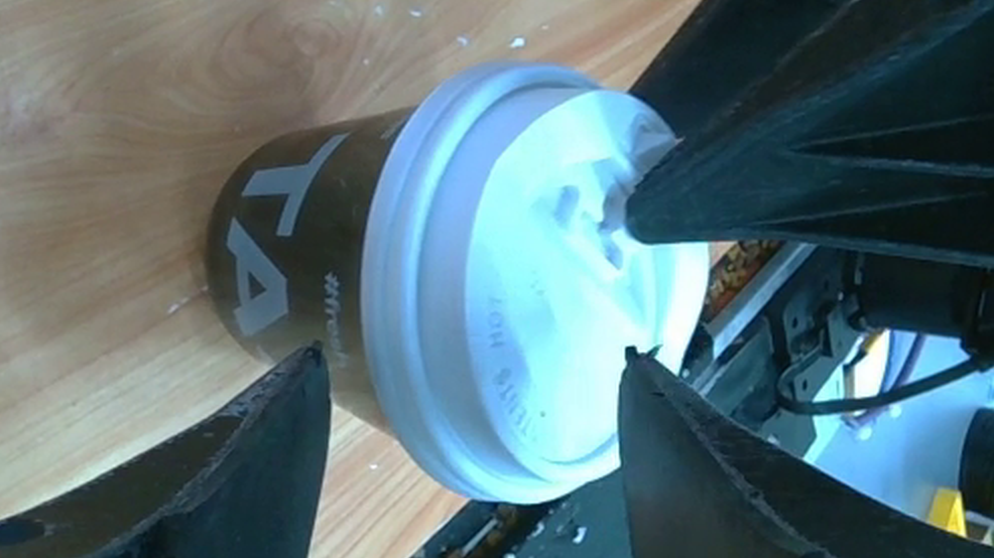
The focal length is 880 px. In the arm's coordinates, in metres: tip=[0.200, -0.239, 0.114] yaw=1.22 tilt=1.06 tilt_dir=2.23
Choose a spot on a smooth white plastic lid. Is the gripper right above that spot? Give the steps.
Smooth white plastic lid: at (517, 291)
Going straight down, the gripper lands at: (473, 366)
Offset right in the picture ~ 0.009 m
Offset up in the picture ~ 0.012 m
Picture right, in the arm's axes = (cos(yaw), sin(yaw)) = (cos(1.22), sin(1.22)) = (0.344, 0.939)
Picture up, in the arm's axes = (-sin(yaw), cos(yaw)) = (-0.939, 0.344)
Move = offset right * picture right + offset up * picture up = 0.009 * (0.344, 0.939) + 0.012 * (-0.939, 0.344) = (-0.008, 0.013) m
New position = tip + move = (0.200, -0.239) + (-0.008, 0.013) = (0.192, -0.226) m
Length of the move = sqrt((-0.008)**2 + 0.013**2) = 0.015 m
Lined up (within 0.02 m)? 0.015 < 0.02, so yes
